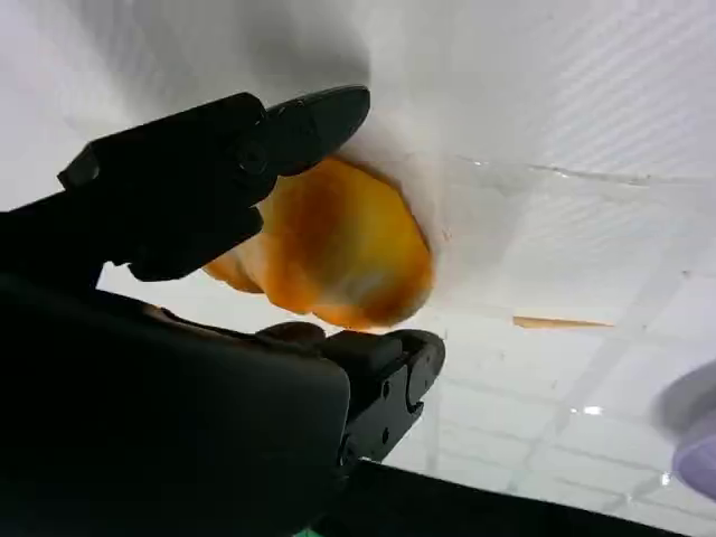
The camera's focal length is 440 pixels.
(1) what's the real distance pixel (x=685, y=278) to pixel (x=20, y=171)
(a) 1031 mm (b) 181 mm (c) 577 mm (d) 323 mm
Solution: (d) 323 mm
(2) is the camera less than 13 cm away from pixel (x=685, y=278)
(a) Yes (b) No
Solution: (b) No
